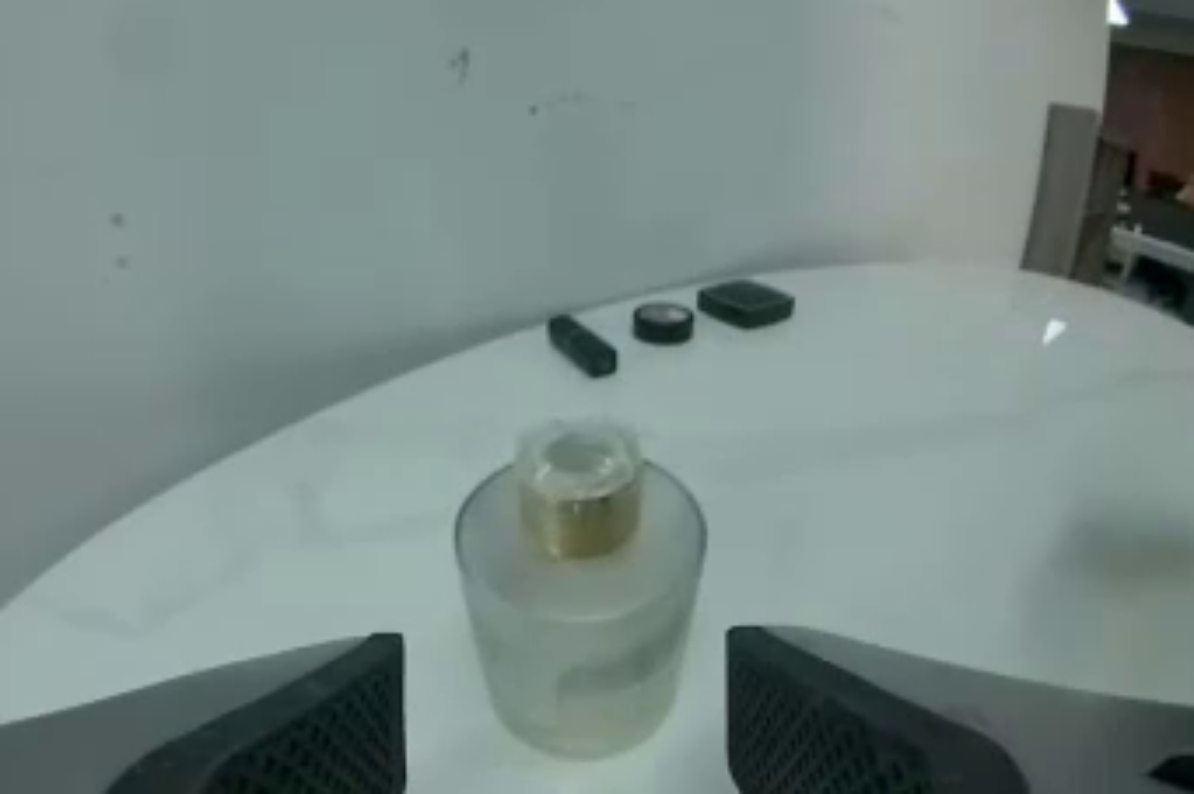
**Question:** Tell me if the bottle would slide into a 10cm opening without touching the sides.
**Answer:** yes

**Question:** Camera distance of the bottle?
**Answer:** 11.5cm

